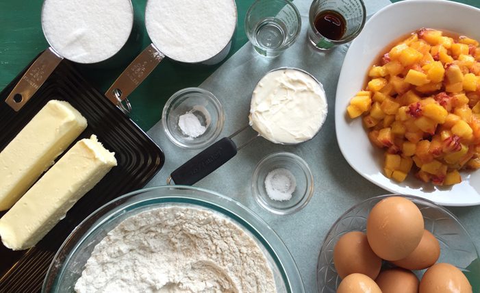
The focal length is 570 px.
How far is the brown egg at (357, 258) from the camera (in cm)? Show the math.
Edge pixels: (333, 259), (381, 259)
Actual size ≈ 4.2 cm
Size in pixels = 381 − 333 = 48 px
Distance = focal length × actual size ÷ size in pixels = 570 × 4.2 ÷ 48 = 49.9 cm
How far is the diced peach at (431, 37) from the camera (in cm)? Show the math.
Edge pixels: (418, 35), (442, 35)
Actual size ≈ 2.2 cm
Size in pixels = 442 − 418 = 24 px
Distance = focal length × actual size ÷ size in pixels = 570 × 2.2 ÷ 24 = 52.2 cm
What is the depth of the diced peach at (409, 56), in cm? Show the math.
Edge pixels: (401, 51), (419, 62)
Actual size ≈ 1.8 cm
Size in pixels = √((419 − 401)² + (62 − 51)²) = 21 px
Distance = focal length × actual size ÷ size in pixels = 570 × 1.8 ÷ 21 = 48.9 cm
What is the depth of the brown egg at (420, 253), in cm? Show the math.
Edge pixels: (398, 266), (432, 233)
Actual size ≈ 4.1 cm
Size in pixels = √((432 − 398)² + (266 − 233)²) = 47 px
Distance = focal length × actual size ÷ size in pixels = 570 × 4.1 ÷ 47 = 49.7 cm
